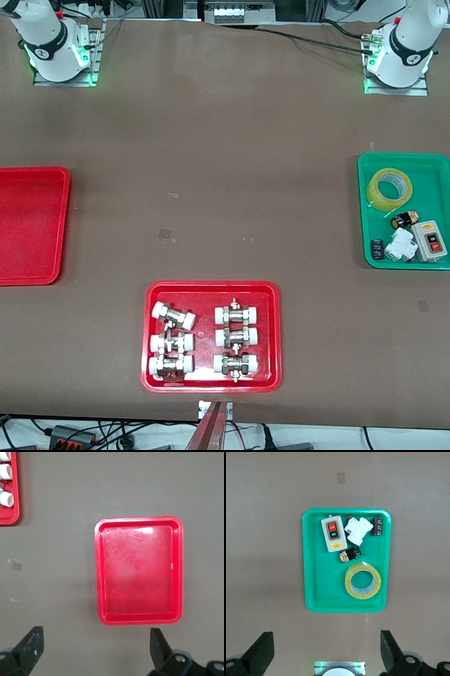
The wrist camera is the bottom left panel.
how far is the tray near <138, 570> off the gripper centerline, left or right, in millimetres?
That's 105mm right.
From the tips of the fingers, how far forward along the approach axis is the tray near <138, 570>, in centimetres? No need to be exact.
I'd say 42cm.
